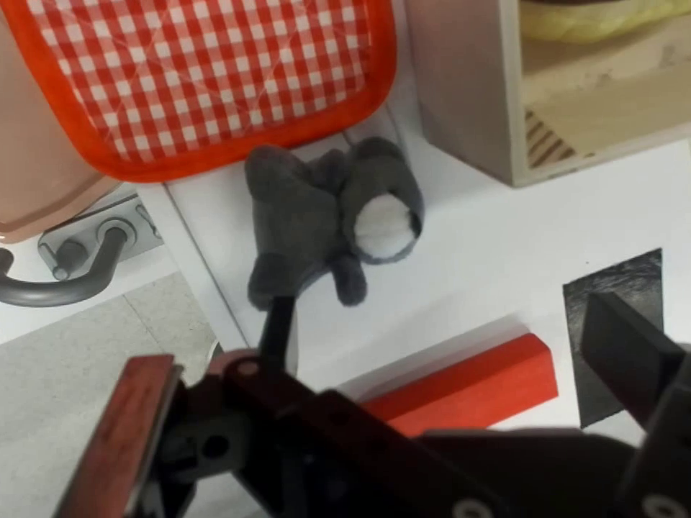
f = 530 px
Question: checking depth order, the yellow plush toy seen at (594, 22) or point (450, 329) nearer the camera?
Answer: The yellow plush toy seen at (594, 22) is nearer the lens.

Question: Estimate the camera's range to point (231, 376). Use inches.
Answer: Around 4.3 in.

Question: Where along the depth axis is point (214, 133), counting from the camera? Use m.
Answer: Looks like 0.168 m.

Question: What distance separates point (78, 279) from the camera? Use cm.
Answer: I'd say 42.4 cm.

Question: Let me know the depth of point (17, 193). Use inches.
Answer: The depth is 20.3 in.

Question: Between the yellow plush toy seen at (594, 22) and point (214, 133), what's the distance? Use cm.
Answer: Just about 11.3 cm.

